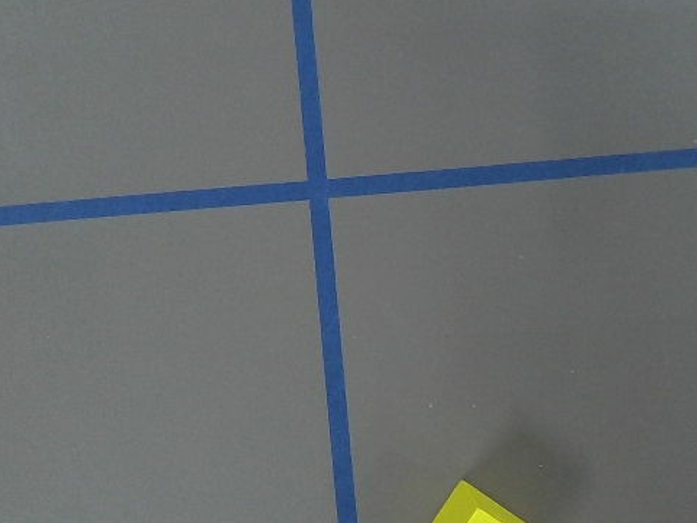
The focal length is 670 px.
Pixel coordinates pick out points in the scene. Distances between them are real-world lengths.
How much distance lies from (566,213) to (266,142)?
0.159m

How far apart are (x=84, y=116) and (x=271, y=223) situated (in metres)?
0.109

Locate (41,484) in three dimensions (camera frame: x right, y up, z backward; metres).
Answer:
(-0.157, -0.114, -0.342)

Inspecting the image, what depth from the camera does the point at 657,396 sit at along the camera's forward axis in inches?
13.39

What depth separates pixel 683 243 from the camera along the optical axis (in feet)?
1.130

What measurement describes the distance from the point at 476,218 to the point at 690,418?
0.152 metres

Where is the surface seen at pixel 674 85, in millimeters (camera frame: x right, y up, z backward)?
(170, 92, -349)

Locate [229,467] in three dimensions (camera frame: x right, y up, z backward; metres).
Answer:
(-0.061, -0.106, -0.341)

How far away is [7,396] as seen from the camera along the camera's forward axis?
34.5 centimetres

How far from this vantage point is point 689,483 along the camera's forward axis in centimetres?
33.7

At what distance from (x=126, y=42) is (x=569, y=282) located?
0.259 metres

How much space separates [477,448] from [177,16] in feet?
0.887

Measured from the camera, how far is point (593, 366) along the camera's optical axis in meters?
0.341

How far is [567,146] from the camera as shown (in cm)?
34.8

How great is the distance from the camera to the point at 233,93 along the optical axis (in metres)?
0.351

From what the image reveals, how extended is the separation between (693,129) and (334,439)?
0.810 ft

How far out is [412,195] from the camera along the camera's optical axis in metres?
0.348

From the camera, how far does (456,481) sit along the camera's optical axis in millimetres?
339
